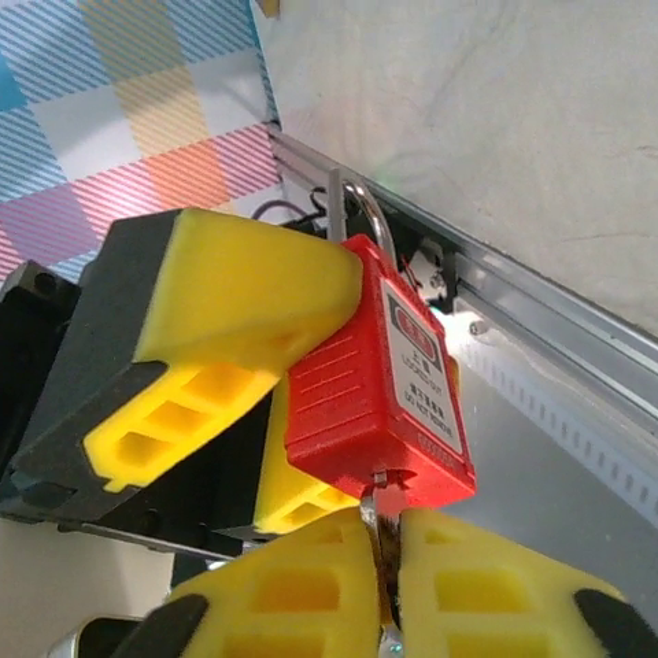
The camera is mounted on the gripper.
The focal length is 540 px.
**Question:** how far should the hand go to the side and up or down to be in front of the padlock located at [373, 394]
A. 0.3cm left; 2.5cm up
B. 0.3cm left; 2.5cm down
**Answer:** A

